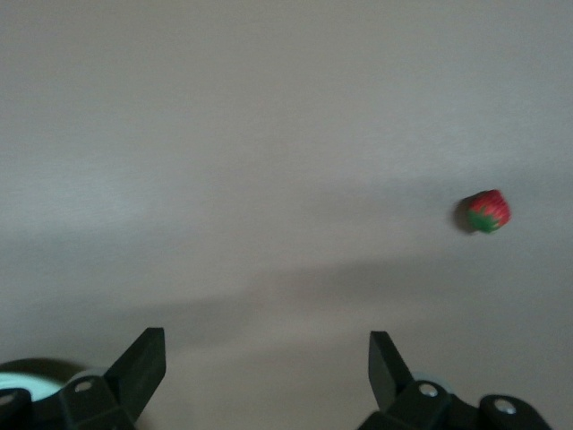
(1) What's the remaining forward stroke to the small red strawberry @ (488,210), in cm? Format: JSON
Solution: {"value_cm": 11.4}
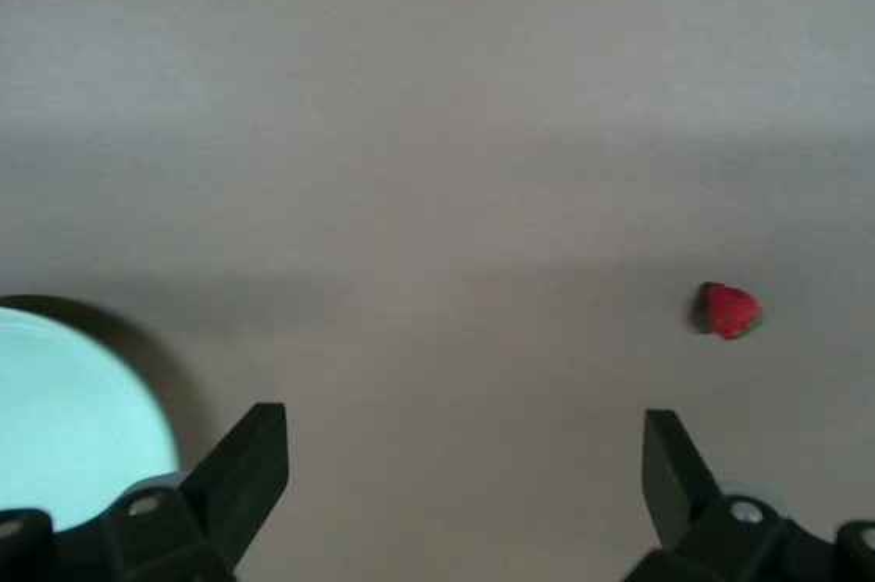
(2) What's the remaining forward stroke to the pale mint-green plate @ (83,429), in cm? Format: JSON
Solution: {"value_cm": 17.8}
